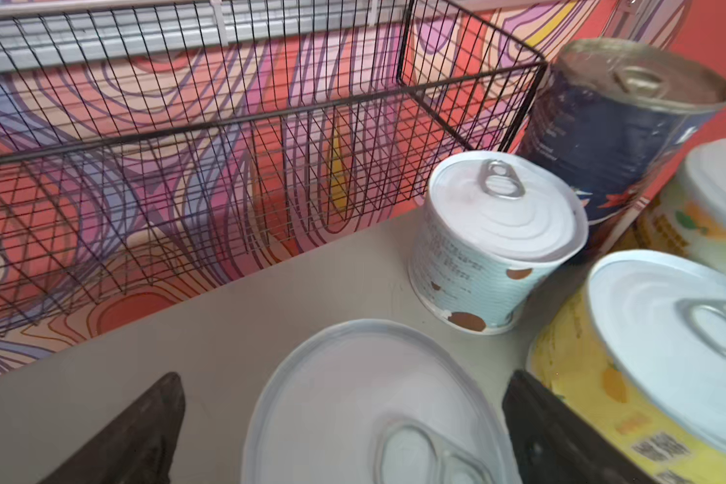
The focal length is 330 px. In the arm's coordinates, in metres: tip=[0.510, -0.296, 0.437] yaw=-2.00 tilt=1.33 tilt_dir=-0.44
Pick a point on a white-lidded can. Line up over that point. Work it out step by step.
White-lidded can: pixel (504, 225)
Spot straight below the gripper: (339, 409)
Gap right in the image ≈ 0.078 m
Gap up in the image ≈ 0.073 m
Image right, in the arm's axes = (cos(yaw), sin(yaw)) = (cos(-2.00), sin(-2.00)) = (-0.416, -0.909)
Image up, in the arm's axes = (-sin(yaw), cos(yaw)) = (0.909, -0.416)
Move = gap right * image right + gap up * image up = 0.078 * (-0.416, -0.909) + 0.073 * (0.909, -0.416) = (0.034, -0.101) m
Goal = tip + move = (0.510, -0.296) + (0.034, -0.101) = (0.544, -0.397) m
Distance to move = sqrt(0.034^2 + (-0.101)^2) = 0.107 m
Lined up already (within 0.02 m)? 0.107 >= 0.02, so no
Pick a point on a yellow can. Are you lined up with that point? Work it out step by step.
Yellow can: pixel (667, 352)
Spot straight below the gripper: (339, 409)
Gap right in the image ≈ 0.115 m
Gap up in the image ≈ 0.016 m
Image right, in the arm's axes = (cos(yaw), sin(yaw)) = (cos(-2.00), sin(-2.00)) = (-0.416, -0.909)
Image up, in the arm's axes = (-sin(yaw), cos(yaw)) = (0.909, -0.416)
Move = gap right * image right + gap up * image up = 0.115 * (-0.416, -0.909) + 0.016 * (0.909, -0.416) = (-0.033, -0.111) m
Goal = tip + move = (0.510, -0.296) + (-0.033, -0.111) = (0.477, -0.407) m
Distance to move = sqrt((-0.033)^2 + (-0.111)^2) = 0.116 m
Lined up (within 0.02 m)? 0.116 >= 0.02, so no
